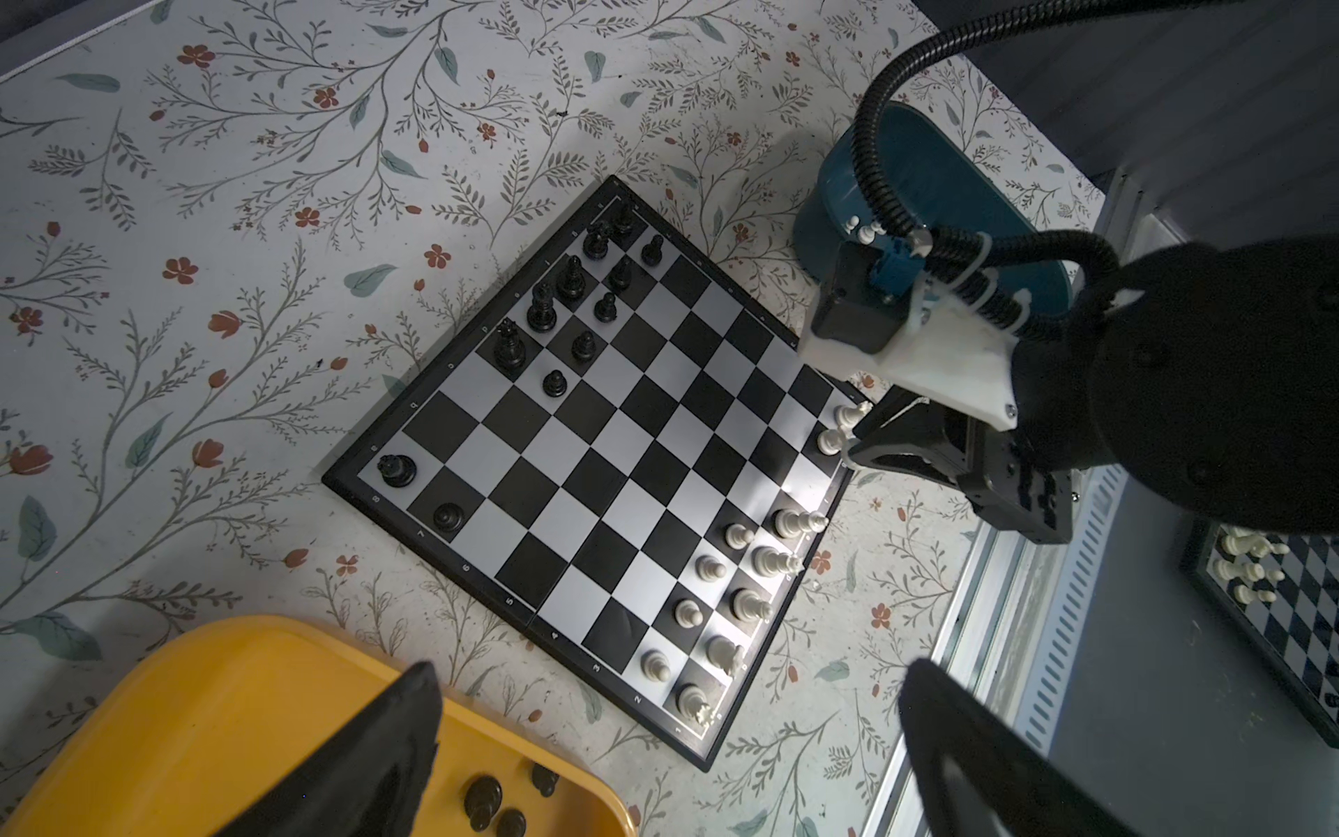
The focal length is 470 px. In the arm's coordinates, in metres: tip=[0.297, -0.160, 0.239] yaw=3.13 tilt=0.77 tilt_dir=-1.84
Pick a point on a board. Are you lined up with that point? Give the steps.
Board: pixel (602, 483)
Spot straight below the gripper: (582, 601)
Error right in the picture ≈ 0.010 m
Error up in the picture ≈ 0.069 m
Picture right, in the arm's axes = (cos(yaw), sin(yaw)) = (cos(3.13), sin(3.13)) = (-1.000, 0.012)
Picture up, in the arm's axes = (-sin(yaw), cos(yaw)) = (-0.012, -1.000)
Move = error right * picture right + error up * picture up = 0.010 * (-1.000, 0.012) + 0.069 * (-0.012, -1.000) = (-0.011, -0.069) m
Target = tip + move = (0.297, -0.160) + (-0.011, -0.069) = (0.286, -0.229) m
Distance to move = sqrt((-0.011)^2 + (-0.069)^2) = 0.070 m
Lined up (within 0.02 m)? 0.070 >= 0.02, so no
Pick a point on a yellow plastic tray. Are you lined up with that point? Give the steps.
Yellow plastic tray: pixel (220, 713)
Spot straight below the gripper: (582, 601)
Error right in the picture ≈ -0.182 m
Error up in the picture ≈ -0.046 m
Picture right, in the arm's axes = (cos(yaw), sin(yaw)) = (cos(3.13), sin(3.13)) = (-1.000, 0.012)
Picture up, in the arm's axes = (-sin(yaw), cos(yaw)) = (-0.012, -1.000)
Move = error right * picture right + error up * picture up = -0.182 * (-1.000, 0.012) + (-0.046) * (-0.012, -1.000) = (0.183, 0.044) m
Target = tip + move = (0.297, -0.160) + (0.183, 0.044) = (0.480, -0.116) m
Distance to move = sqrt(0.183^2 + 0.044^2) = 0.188 m
Lined up (within 0.02 m)? 0.188 >= 0.02, so no
